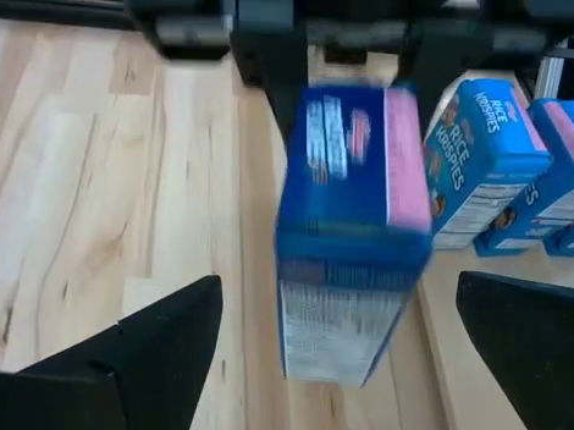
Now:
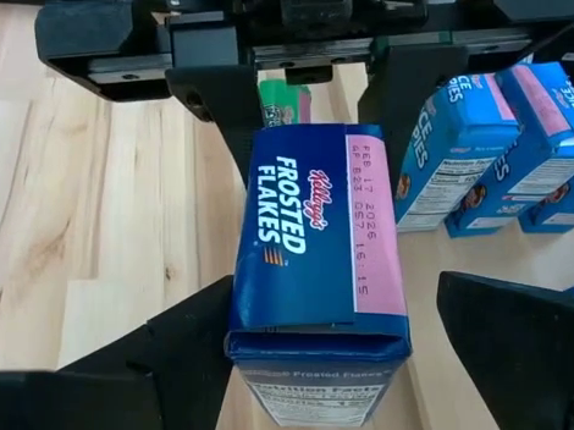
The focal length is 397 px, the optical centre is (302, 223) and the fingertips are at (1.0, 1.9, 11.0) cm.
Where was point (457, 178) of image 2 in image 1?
[490, 201]
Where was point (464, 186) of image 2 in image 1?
[496, 208]
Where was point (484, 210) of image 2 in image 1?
[513, 232]
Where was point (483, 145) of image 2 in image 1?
[516, 173]
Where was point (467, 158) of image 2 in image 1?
[501, 183]
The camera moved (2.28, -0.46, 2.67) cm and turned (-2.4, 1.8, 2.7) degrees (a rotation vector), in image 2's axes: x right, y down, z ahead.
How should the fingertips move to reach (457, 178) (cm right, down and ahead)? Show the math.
Match in image 1: (490, 201)
Lens distortion: small
Without the rotation = (490, 201) rotated by (2.4, -1.8, -2.7) degrees = (474, 176)
Disparity in x = 474 - 457 = 17 px
Pixels from centre = 474 - 302 = 172 px
Depth = (focal length · move right - pixels from centre · move ahead) / disparity = (397 · 2.28 - 172 · 2.67) / 17 = (905.16 - 459.24) / 17 = 445.92 / 17 = 26.2 cm
Right of the camera = (x - centre x) · depth / focal length = (457 - 302) · 26.2 / 397 = 10.2 cm
Down from the camera = (y - centre y) · depth / focal length = (178 - 223) · 26.2 / 397 = -3.0 cm
From the fingertips = (right, down, depth) - fingertips = (10.2, -3.0, 26.2) - (1.0, 1.9, 11.0) = (9.2, -4.9, 15.2) cm
Is that point where the fingertips would close? no
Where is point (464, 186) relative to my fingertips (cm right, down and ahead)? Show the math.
Match in image 1: (496, 208)
Lens distortion: small
Without the rotation = (496, 208) rotated by (2.4, -1.8, -2.7) degrees = (480, 183)
Disparity in x = 480 - 464 = 16 px
Pixels from centre = 480 - 302 = 178 px
Depth = (focal length · move right - pixels from centre · move ahead) / disparity = (397 · 2.28 - 178 · 2.67) / 16 = (905.16 - 475.26) / 16 = 429.9 / 16 = 26.9 cm
Right of the camera = (x - centre x) · depth / focal length = (464 - 302) · 26.9 / 397 = 11.0 cm
Down from the camera = (y - centre y) · depth / focal length = (186 - 223) · 26.9 / 397 = -2.5 cm
From the fingertips = (right, down, depth) - fingertips = (11.0, -2.5, 26.9) - (1.0, 1.9, 11.0) = (10.0, -4.4, 15.9) cm
Is that point where the fingertips would close? no
